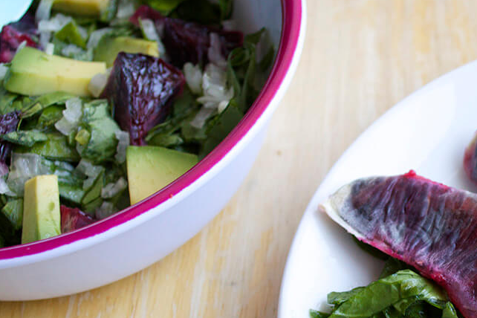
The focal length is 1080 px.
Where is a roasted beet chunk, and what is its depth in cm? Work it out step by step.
Location: (141, 92)
Edge pixels: (131, 143), (150, 56)
Span in the image = sqrt((150 - 131)^2 + (143 - 56)^2) = 89 px
True span ≈ 3.0 cm
Distance from the camera = focal length * true span / span in the image = 1080 * 3.0 / 89 = 36.4 cm
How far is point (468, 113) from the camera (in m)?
0.37
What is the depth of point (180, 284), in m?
0.37
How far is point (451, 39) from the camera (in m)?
0.42
